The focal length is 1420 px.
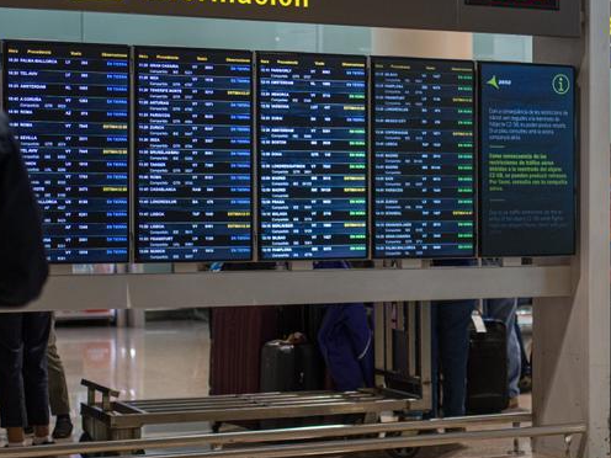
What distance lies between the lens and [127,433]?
704cm

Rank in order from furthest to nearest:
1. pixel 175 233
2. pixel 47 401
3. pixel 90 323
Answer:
pixel 90 323 → pixel 47 401 → pixel 175 233

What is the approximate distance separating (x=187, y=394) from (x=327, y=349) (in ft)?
7.33

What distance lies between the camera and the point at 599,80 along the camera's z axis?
289 inches

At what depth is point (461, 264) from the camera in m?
7.36

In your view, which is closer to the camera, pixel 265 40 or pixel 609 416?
pixel 609 416

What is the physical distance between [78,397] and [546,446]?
146 inches

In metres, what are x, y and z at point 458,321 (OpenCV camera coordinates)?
(0.85, 0.52, 7.88)

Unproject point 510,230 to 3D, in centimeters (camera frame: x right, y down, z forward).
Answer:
(105, 1, 723)

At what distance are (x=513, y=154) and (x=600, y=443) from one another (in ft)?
5.12

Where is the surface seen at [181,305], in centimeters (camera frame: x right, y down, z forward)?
(-58, 36, 668)

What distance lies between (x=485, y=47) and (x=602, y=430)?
12.4 meters

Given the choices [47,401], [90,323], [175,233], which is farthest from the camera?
[90,323]

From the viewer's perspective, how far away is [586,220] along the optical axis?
736 cm

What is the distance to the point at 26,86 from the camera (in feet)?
20.7

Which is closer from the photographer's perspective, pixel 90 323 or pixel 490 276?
pixel 490 276

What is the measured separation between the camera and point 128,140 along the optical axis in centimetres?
652

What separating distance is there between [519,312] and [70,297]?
10389mm

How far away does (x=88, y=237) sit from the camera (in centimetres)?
647

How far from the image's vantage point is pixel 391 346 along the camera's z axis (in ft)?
26.2

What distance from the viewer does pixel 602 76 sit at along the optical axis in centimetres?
734

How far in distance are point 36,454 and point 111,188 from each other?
1247 mm

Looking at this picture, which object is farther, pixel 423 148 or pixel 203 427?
pixel 203 427
